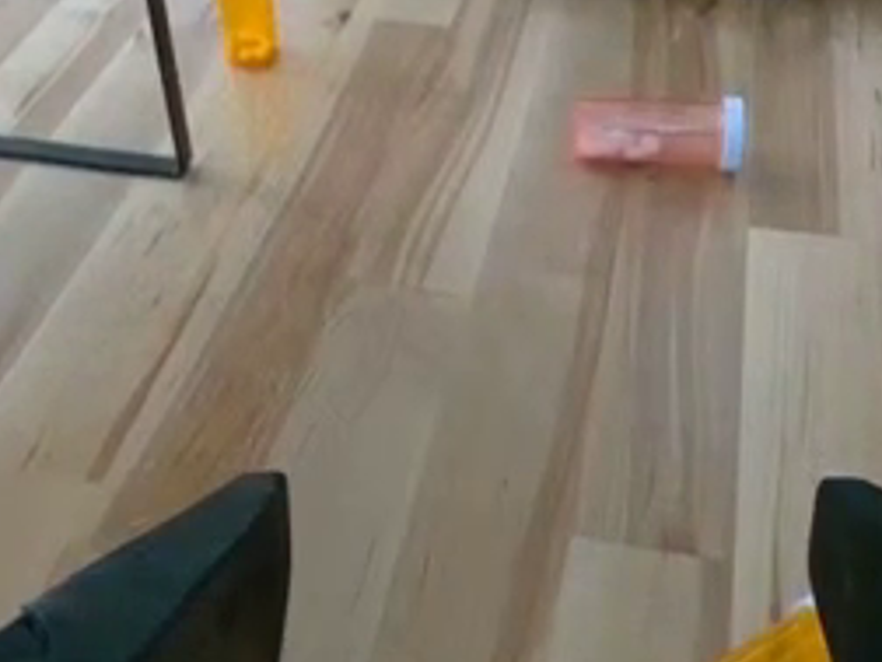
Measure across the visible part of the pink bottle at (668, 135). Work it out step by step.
Actual size: about 6.4 cm
Endpoints: (576, 138), (747, 134)
Size in the image = sqrt((747 - 576)^2 + (138 - 134)^2) = 171 px
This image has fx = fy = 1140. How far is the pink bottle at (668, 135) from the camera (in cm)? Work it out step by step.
Distance = focal length * actual size / size in the image = 1140 * 6.4 / 171 = 42.7 cm
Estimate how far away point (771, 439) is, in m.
0.335
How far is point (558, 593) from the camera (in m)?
0.297
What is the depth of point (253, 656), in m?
0.091
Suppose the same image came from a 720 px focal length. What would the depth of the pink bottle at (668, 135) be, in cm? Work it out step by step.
Distance = focal length * actual size / size in the image = 720 * 6.4 / 171 = 26.9 cm
